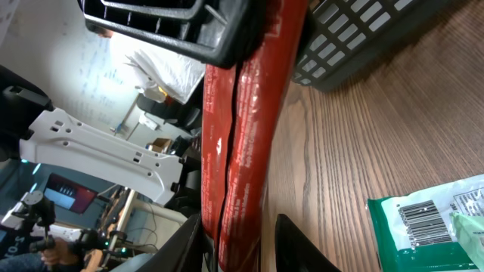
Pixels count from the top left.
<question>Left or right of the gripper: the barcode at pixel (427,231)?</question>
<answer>right</answer>
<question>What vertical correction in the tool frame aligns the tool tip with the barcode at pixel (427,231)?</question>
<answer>9.7 centimeters down</answer>
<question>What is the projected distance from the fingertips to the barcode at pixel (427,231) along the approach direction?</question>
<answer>about 9.2 centimeters</answer>
